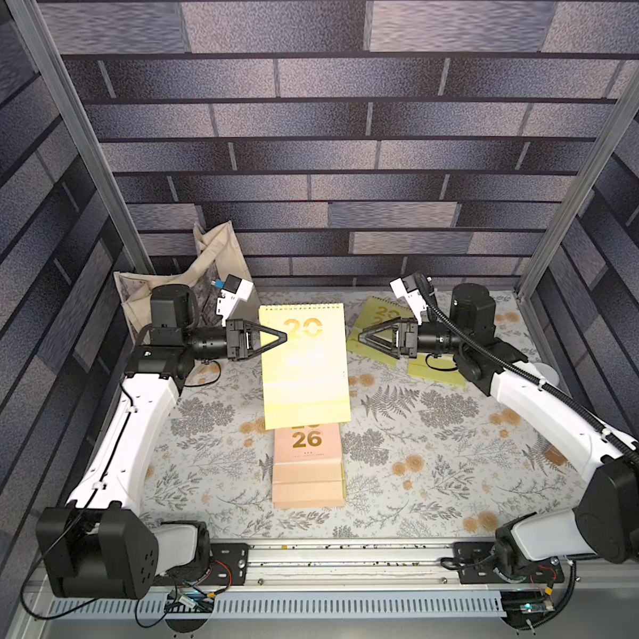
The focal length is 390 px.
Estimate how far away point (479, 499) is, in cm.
83.6
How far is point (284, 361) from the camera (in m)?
0.67
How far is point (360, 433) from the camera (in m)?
0.93
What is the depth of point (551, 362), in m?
1.13
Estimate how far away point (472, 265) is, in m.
1.22
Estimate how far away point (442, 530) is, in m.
0.80
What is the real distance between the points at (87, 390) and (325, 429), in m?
0.57
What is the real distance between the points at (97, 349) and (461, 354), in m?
0.86
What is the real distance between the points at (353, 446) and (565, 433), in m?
0.51
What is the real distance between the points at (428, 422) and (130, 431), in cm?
70.3
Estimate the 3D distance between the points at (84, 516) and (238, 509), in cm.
45.7
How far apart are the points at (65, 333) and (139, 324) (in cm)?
16.0
